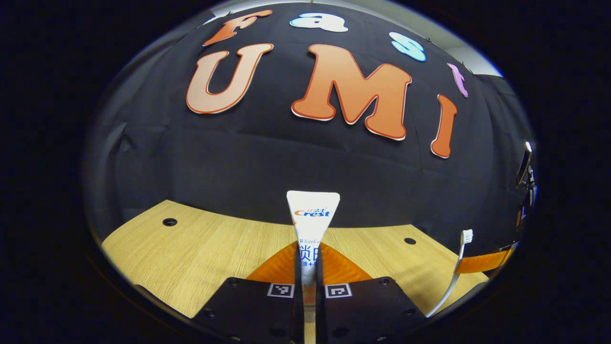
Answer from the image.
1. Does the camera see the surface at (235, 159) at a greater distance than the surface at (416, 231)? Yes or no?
no
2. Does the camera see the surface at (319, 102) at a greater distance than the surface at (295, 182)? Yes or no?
no
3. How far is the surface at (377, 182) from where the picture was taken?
52.2 cm
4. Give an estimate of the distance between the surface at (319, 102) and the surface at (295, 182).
30.4 cm
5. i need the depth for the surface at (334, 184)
51.8 cm
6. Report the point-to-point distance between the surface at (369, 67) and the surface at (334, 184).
51.0 cm
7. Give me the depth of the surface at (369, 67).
37.7 cm
